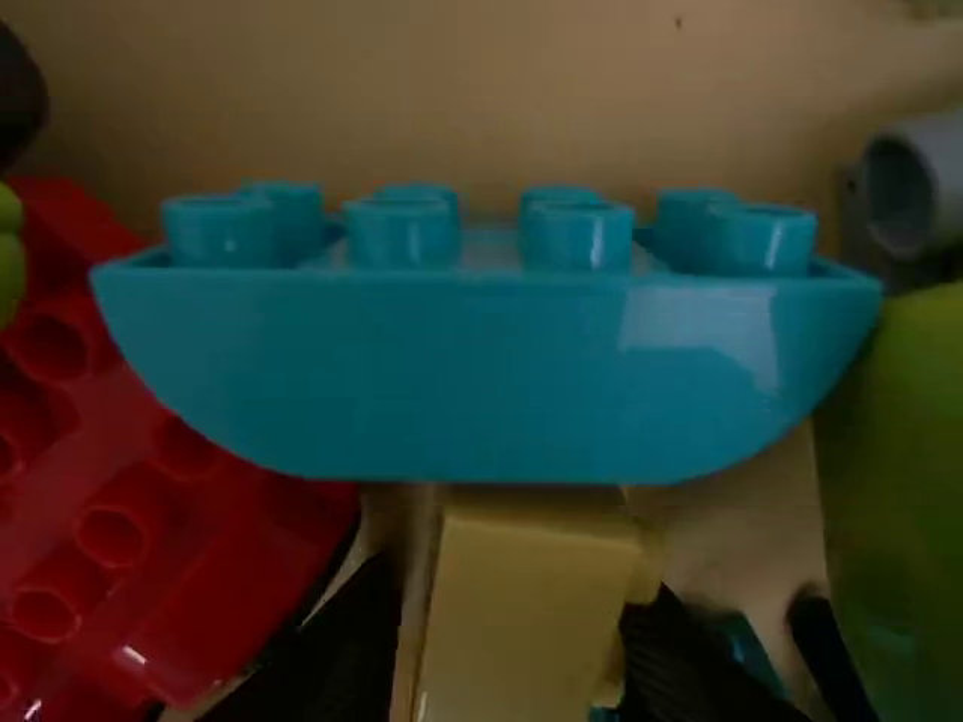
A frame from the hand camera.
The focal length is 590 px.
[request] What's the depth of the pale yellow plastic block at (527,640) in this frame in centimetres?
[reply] Roughly 6.3 cm
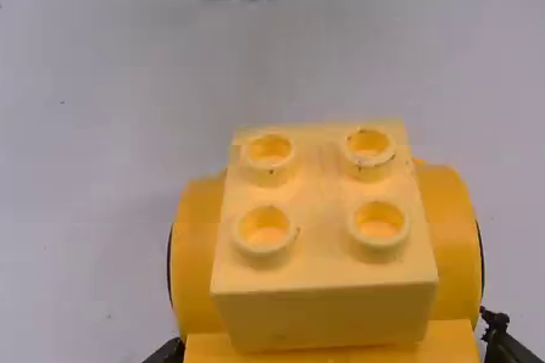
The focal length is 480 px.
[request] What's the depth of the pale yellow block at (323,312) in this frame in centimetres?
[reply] Roughly 6.9 cm
